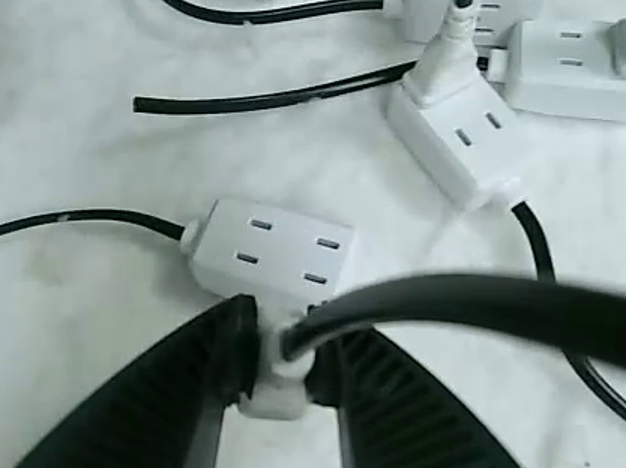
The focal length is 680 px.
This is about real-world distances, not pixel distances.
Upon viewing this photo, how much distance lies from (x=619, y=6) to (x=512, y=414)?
163 mm

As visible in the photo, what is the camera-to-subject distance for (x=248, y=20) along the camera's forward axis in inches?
9.73

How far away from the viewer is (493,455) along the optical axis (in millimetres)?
90

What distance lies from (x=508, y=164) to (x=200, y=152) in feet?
0.347

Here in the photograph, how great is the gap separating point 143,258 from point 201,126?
0.177ft

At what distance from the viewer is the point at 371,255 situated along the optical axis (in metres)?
0.222

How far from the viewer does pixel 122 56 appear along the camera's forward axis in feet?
0.856

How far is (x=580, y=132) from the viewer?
23.7 cm

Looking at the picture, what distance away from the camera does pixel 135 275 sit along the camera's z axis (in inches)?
8.77

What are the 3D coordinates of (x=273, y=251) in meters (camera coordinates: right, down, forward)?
(-0.012, 0.005, 0.201)

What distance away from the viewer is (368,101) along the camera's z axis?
0.247 metres

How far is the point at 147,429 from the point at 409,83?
0.510 ft

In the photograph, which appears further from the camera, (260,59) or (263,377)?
(260,59)

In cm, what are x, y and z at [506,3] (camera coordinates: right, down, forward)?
(6.6, -7.9, 23.2)

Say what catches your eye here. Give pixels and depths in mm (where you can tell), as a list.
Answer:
- loose outlet block (270, 248): 201 mm
- small white plug (270, 393): 128 mm
- black cord (544, 314)
- white worktop (3, 129): 249 mm

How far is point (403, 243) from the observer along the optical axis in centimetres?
22.3

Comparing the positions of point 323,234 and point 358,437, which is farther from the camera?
point 323,234

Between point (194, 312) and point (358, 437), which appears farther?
point (194, 312)
